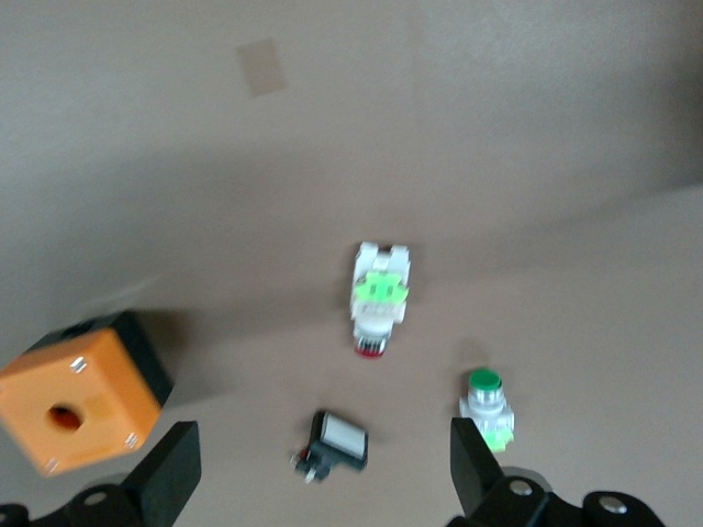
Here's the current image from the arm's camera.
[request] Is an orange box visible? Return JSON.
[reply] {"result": true}
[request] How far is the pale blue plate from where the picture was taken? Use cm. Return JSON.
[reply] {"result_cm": null}
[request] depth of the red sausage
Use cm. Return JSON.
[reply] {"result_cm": null}
